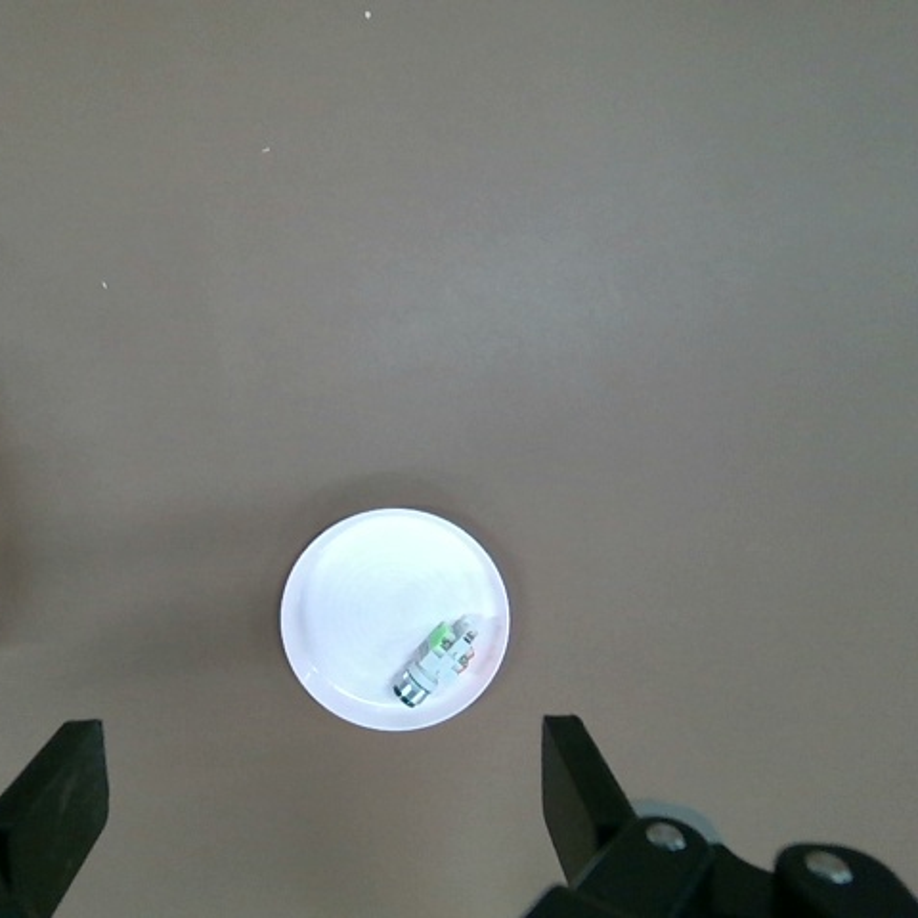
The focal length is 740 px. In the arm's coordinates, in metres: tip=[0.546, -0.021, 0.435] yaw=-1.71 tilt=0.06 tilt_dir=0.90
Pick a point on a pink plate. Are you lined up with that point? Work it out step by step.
Pink plate: pixel (371, 601)
Where the gripper would land: (382, 488)
Error right in the picture ≈ -0.008 m
Error up in the picture ≈ -0.092 m
Picture right, in the arm's axes = (cos(yaw), sin(yaw)) = (cos(-1.71), sin(-1.71)) = (-0.139, -0.990)
Picture up, in the arm's axes = (-sin(yaw), cos(yaw)) = (0.990, -0.139)
Move = error right · picture right + error up · picture up = -0.008 · (-0.139, -0.990) + (-0.092) · (0.990, -0.139) = (-0.090, 0.021) m
Target = tip + move = (0.546, -0.021) + (-0.090, 0.021) = (0.456, 0.000) m
Length of the move = √((-0.090)² + 0.021²) = 0.092 m
Lined up (within 0.02 m)? 0.092 ≥ 0.02, so no
